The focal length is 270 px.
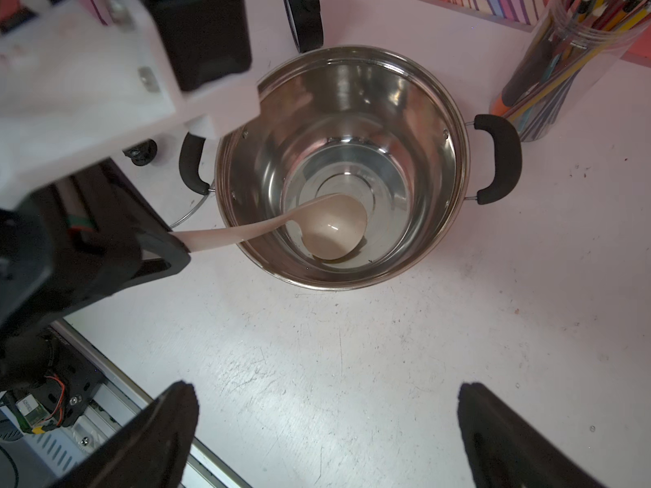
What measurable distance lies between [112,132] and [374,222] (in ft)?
1.085

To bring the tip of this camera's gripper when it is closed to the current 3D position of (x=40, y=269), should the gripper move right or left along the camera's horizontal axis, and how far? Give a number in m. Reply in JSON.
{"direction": "left", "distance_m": 0.080}

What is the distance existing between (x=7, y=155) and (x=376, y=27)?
53.7cm

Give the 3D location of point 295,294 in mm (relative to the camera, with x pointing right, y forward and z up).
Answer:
(-41, 378, -65)

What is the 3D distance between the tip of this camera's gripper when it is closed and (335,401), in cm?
27.8

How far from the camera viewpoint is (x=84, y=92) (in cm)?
8.5

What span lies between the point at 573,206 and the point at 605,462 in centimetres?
27.0

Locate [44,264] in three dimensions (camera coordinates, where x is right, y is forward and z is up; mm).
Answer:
(-75, 75, -5)

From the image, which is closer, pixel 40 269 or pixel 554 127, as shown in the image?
pixel 40 269

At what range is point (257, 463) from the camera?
336 millimetres

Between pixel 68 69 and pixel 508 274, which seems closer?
pixel 68 69

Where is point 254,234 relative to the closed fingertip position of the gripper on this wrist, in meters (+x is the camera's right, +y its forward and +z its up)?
(-0.067, 0.153, 0.058)

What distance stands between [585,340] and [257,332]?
40.3 cm

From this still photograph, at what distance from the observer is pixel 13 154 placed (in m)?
0.078

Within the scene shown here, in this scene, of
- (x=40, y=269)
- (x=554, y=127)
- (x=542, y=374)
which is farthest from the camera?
(x=554, y=127)

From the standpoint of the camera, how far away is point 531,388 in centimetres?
30.9

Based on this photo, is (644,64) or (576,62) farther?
(644,64)

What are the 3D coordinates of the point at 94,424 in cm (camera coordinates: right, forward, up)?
(-30.9, 37.3, -22.6)

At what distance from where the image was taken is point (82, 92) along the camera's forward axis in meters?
0.085

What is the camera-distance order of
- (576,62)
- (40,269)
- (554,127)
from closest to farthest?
(40,269), (576,62), (554,127)

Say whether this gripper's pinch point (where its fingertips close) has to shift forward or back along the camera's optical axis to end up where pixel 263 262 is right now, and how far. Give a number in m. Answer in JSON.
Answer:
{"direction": "forward", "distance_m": 0.179}

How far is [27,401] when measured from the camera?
0.372 m

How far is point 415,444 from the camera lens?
0.314m

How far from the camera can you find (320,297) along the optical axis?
14.61 inches

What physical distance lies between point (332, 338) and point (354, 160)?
9.43 inches

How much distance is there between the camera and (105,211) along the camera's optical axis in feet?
0.324

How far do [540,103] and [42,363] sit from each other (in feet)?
2.359
